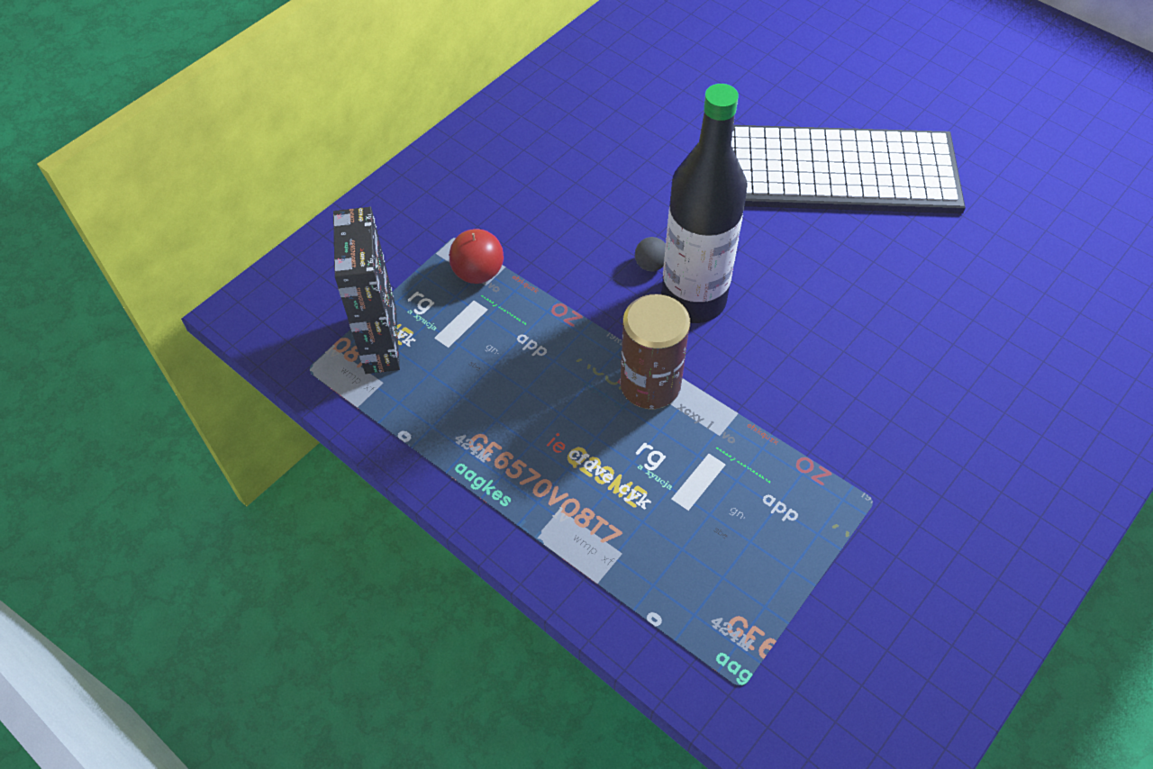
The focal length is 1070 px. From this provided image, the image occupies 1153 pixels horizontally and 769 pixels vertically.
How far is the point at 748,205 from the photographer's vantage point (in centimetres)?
130.0

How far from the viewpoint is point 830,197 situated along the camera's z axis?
1.29 m

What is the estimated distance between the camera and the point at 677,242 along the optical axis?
1111mm

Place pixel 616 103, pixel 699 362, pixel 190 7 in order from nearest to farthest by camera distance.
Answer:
pixel 699 362 → pixel 616 103 → pixel 190 7

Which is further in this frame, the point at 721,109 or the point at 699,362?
the point at 699,362

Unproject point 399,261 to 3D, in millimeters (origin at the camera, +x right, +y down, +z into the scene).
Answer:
(-209, -145, 1261)

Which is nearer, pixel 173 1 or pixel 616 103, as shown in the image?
pixel 616 103

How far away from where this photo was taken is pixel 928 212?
129.3 centimetres

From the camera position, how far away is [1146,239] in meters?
1.27

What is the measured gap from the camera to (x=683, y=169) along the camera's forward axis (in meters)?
1.05

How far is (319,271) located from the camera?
125.3 centimetres

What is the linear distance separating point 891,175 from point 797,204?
0.13m

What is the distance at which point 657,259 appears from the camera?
1.22m

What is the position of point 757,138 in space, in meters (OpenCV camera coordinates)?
(0.228, -0.311, 1.347)

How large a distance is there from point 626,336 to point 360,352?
290mm

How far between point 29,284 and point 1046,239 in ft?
5.92

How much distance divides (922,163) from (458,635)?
97.5cm
